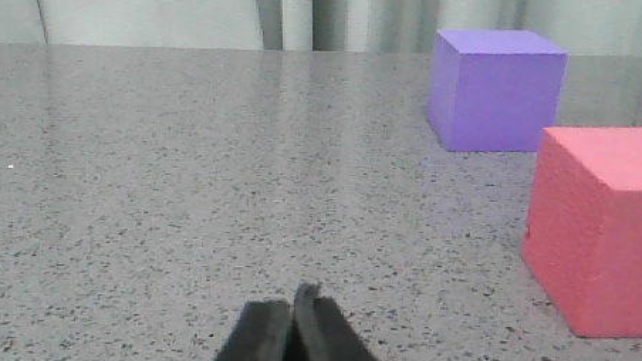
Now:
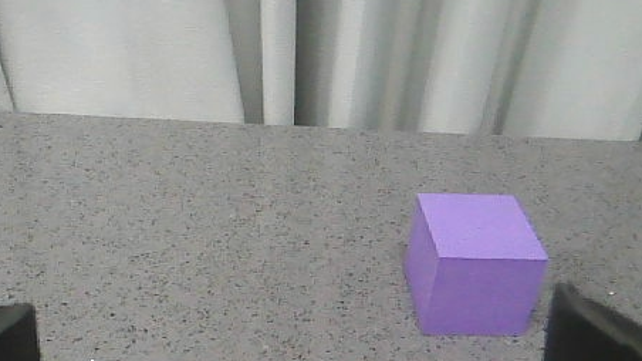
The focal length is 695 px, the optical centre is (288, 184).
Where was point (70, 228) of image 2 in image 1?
[100, 100]
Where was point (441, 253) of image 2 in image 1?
[462, 51]
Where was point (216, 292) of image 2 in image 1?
[243, 131]
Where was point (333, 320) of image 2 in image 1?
[359, 145]
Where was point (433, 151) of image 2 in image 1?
hidden
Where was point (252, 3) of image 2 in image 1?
out of view
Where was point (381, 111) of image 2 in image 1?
[396, 47]
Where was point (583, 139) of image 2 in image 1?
[594, 57]
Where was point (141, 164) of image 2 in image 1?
[167, 69]
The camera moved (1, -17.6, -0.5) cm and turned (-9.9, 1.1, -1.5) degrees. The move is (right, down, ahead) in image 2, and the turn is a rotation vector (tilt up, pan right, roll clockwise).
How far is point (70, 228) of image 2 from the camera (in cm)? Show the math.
In image 1: (100, 100)
Lens distortion: small
Corrected for the turn = (100, 100) rotated by (9.9, -1.1, 1.5) degrees = (82, -32)
Parallax in y = -32 − 228 = -260 px
Pixels from centre = -32 − 184 = -216 px
Depth = (focal length × move down − pixels from centre × move ahead) / parallax = (695 × (-17.6) − (-216) × (-0.5)) / (-260) = (-12232 − 108) / (-260) = -12340 / (-260) = 47.5 cm
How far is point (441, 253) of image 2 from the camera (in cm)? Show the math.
In image 1: (462, 51)
Lens distortion: small
Corrected for the turn = (462, 51) rotated by (9.9, -1.1, 1.5) degrees = (461, -73)
Parallax in y = -73 − 253 = -326 px
Pixels from centre = -73 − 184 = -257 px
Depth = (focal length × move down − pixels from centre × move ahead) / parallax = (695 × (-17.6) − (-257) × (-0.5)) / (-326) = (-12232 − 128.5) / (-326) = -12360.5 / (-326) = 37.9 cm
